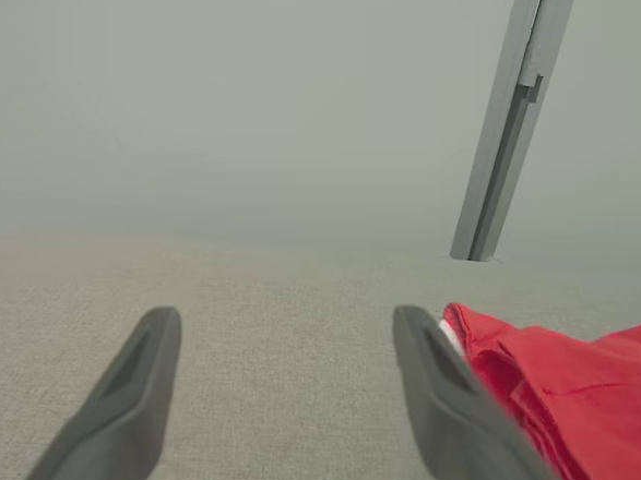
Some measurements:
Query: What's the z-distance of point <245, 259> from the camera?
Result: about 444 mm
Query: What's the z-distance of point <78, 87> from the camera?
Result: about 677 mm
Query: What's the z-distance of point <66, 13> from the camera?
Result: about 643 mm
Query: What's the z-distance of point <103, 58> from the camera?
Result: about 666 mm
Query: What's the z-distance of point <276, 285> from the camera?
Result: about 402 mm
Query: What's the z-distance of point <317, 457> from the camera?
Result: about 245 mm
Query: Tell me the distance from the camera to point <402, 66>.
Result: about 697 mm
Query: Determine the distance from point <317, 457> to point <245, 259>.
Result: about 226 mm
